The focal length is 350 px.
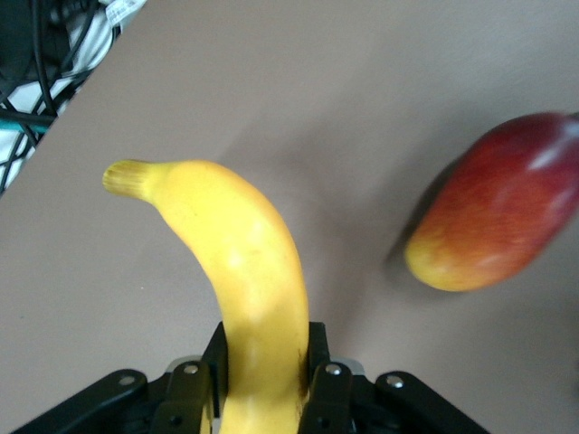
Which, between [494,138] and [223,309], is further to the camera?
[494,138]

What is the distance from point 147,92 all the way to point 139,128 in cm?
2.9

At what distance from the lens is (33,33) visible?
0.277 m

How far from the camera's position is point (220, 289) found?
13.8 cm

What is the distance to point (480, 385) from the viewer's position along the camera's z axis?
24.3 cm

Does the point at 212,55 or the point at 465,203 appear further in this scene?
the point at 212,55

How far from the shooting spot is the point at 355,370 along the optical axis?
0.193 m

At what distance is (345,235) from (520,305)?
0.127 m

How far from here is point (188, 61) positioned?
264 millimetres

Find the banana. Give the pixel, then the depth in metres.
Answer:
[249, 280], 0.131 metres

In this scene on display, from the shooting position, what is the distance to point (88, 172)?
0.285 m

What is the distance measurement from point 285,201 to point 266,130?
0.054m

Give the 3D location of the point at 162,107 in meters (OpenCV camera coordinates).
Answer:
(-0.101, -0.088, 0.270)

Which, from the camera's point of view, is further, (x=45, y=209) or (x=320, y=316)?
(x=45, y=209)

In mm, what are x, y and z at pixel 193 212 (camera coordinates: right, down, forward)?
(-38, -3, 135)

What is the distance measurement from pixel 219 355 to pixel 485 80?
233 mm

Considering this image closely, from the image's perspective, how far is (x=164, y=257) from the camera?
0.278m

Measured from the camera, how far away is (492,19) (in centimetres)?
22.7
